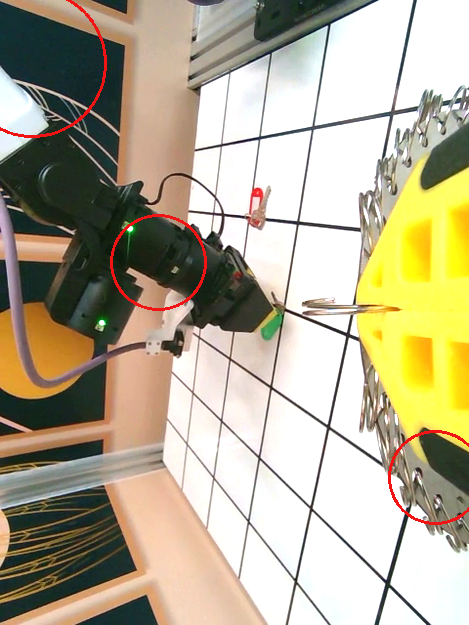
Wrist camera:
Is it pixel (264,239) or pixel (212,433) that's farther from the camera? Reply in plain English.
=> Pixel (212,433) is deeper.
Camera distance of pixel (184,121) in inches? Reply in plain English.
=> About 26.6 inches from the camera.
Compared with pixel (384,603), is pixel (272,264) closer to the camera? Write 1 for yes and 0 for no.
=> 0
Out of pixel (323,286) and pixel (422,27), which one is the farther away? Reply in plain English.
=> It's pixel (323,286).
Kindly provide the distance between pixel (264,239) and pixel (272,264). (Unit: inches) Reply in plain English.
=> Looks like 1.4 inches.
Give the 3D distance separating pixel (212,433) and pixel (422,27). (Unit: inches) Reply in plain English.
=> Somewhere around 21.6 inches.
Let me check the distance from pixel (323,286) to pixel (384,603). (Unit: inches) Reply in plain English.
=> The distance is about 11.7 inches.
